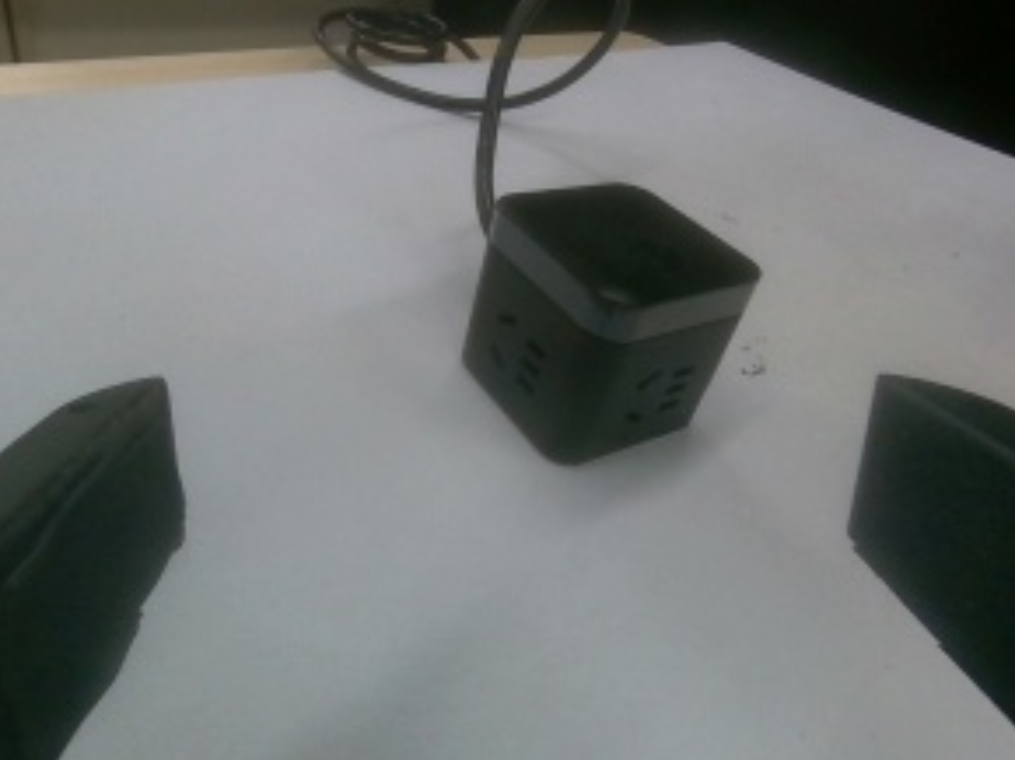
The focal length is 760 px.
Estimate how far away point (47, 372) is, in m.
0.21
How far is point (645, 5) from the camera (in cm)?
118.3
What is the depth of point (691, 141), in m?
0.45
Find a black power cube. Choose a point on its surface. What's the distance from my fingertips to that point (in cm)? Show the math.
Where the fingertips would meet: pixel (506, 411), depth ≈ 11.4 cm
Black power cube: pixel (614, 288), depth ≈ 18.8 cm
Forward = object depth − fingertip depth = 18.8 − 11.4 = 7.4 cm
Right of the fingertips ≈ 3.3 cm
Down from the fingertips ≈ -2.5 cm
Total distance = √(forward² + right² + down²) = √(7.4² + 3.3² + (-2.5)²) = 8.5 cm
